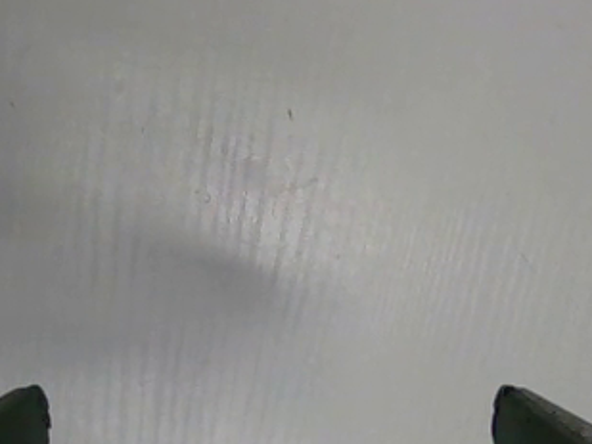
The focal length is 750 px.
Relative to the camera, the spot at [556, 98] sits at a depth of 22.4 cm.
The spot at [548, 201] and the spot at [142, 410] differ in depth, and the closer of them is the spot at [142, 410].
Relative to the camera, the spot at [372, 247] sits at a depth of 21.0 cm.
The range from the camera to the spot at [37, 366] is 18.2 cm.
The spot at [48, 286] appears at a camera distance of 18.1 cm.
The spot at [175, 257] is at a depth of 19.1 cm.
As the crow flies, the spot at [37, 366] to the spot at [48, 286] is 2.1 cm.
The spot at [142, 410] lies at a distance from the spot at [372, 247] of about 7.6 cm.
